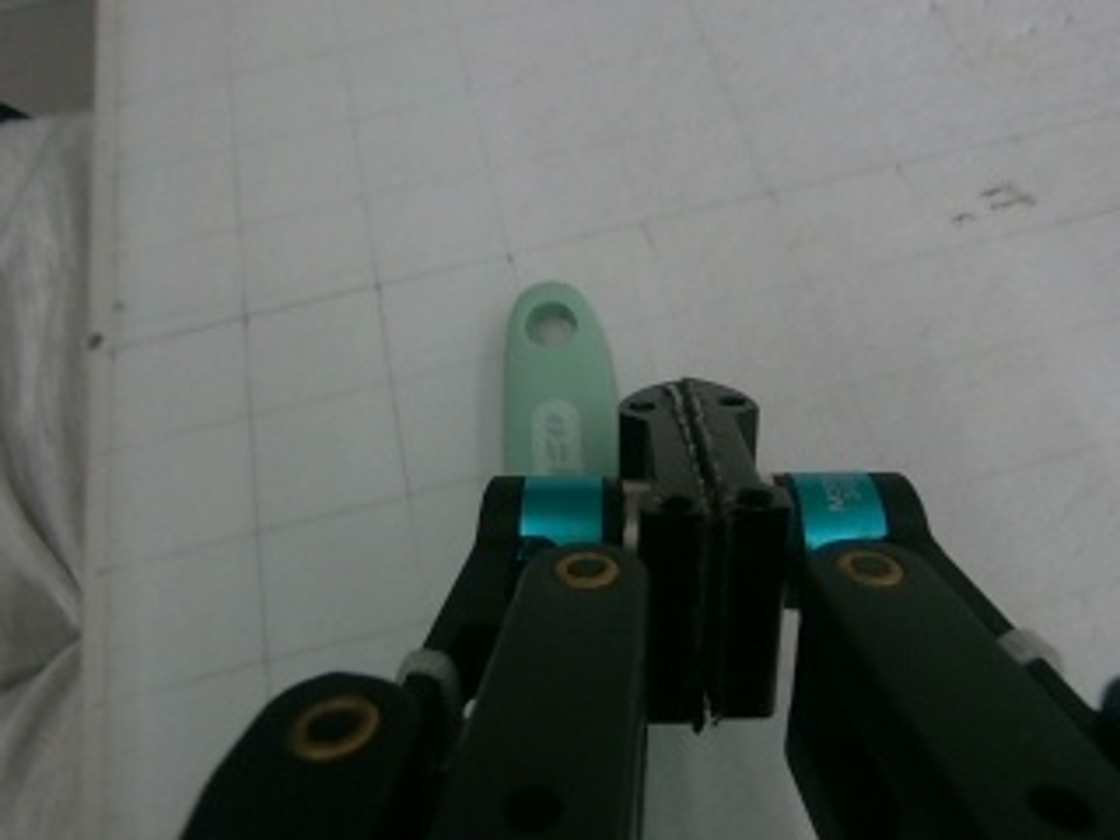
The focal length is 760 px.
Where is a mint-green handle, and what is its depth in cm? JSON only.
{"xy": [558, 372], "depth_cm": 12.4}
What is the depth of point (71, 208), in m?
0.213
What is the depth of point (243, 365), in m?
0.129
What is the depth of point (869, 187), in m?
0.136
